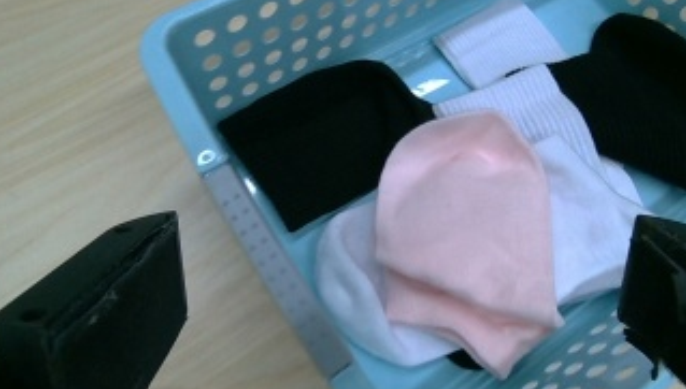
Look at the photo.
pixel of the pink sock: (467, 239)
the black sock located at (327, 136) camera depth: 10 inches
